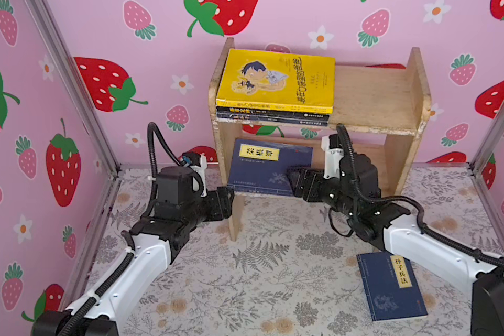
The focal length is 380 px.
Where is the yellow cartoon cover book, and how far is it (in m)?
(265, 80), 0.722 m
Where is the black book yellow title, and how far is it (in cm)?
(277, 117), 70.8 cm
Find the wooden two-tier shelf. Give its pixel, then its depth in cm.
(388, 100), 75.2 cm
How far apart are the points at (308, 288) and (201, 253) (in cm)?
30.1
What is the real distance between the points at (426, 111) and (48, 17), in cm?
86.0
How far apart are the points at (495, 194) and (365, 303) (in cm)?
60.6
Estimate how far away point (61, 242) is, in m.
0.997
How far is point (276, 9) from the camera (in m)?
0.914
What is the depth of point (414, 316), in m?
0.912
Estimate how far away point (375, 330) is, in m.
0.902
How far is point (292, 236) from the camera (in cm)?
107.4
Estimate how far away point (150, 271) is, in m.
0.577
